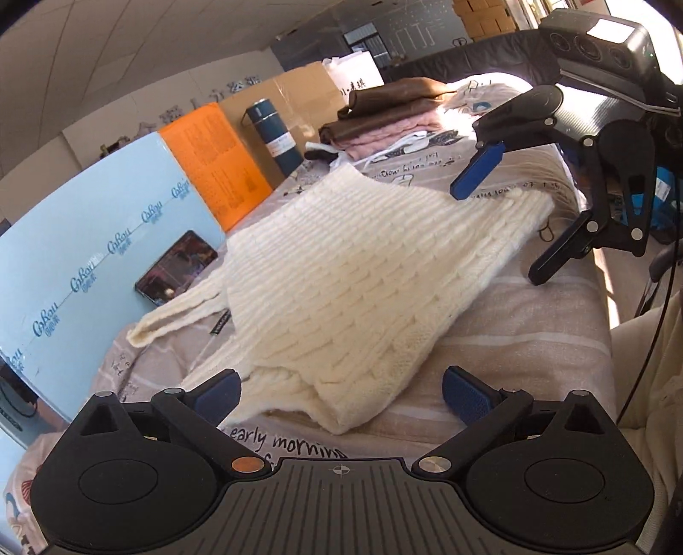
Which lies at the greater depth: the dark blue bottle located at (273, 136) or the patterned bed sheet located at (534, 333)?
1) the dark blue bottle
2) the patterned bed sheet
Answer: 1
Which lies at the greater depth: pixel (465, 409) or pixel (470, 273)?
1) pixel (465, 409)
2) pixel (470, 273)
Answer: 2
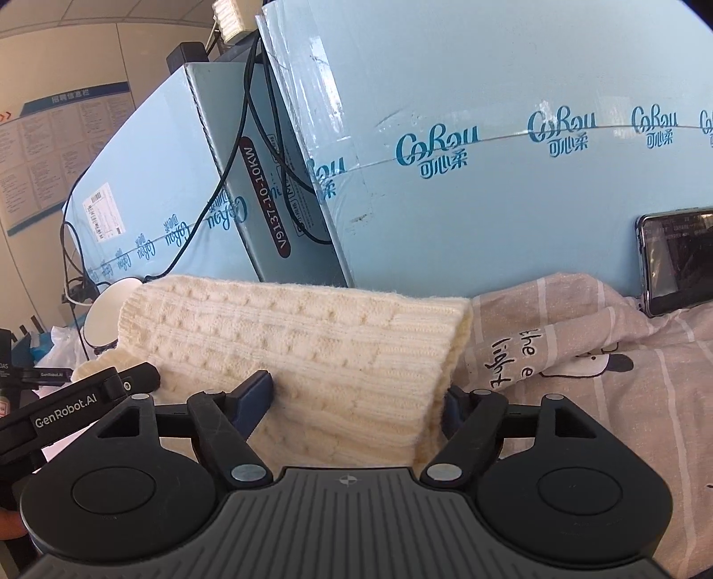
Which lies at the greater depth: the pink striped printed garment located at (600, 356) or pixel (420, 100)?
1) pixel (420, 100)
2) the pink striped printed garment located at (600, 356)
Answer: 1
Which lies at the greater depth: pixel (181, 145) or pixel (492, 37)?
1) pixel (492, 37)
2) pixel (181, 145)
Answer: 2
